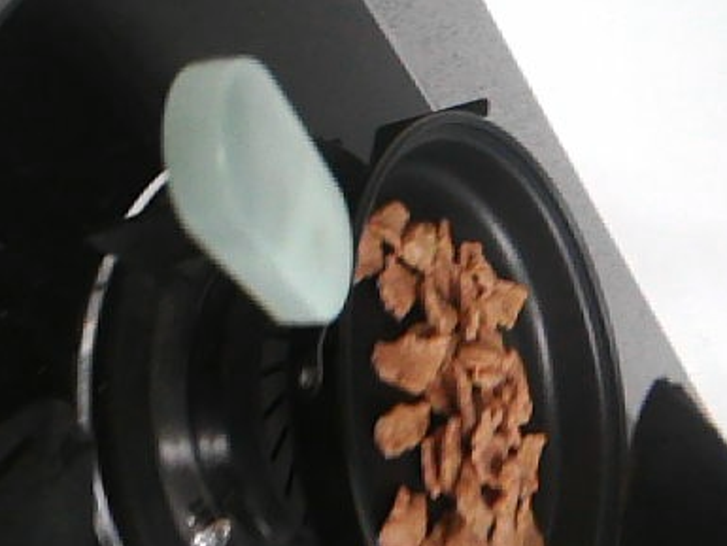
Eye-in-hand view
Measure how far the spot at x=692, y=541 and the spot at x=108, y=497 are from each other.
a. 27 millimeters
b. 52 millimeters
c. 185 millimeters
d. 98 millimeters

c

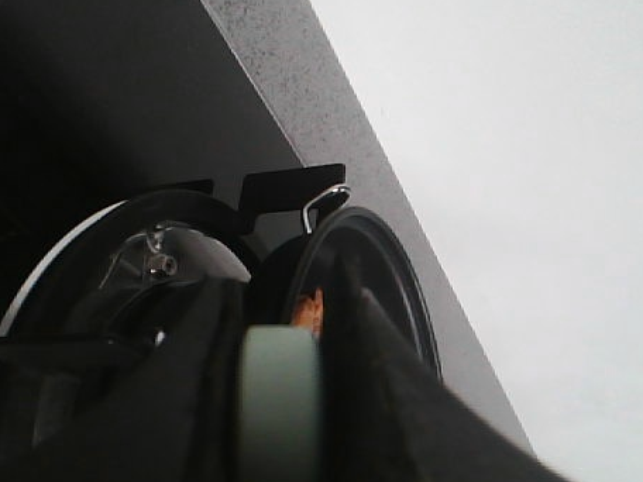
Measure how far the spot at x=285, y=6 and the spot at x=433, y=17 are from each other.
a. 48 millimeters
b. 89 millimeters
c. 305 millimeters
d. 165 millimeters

b

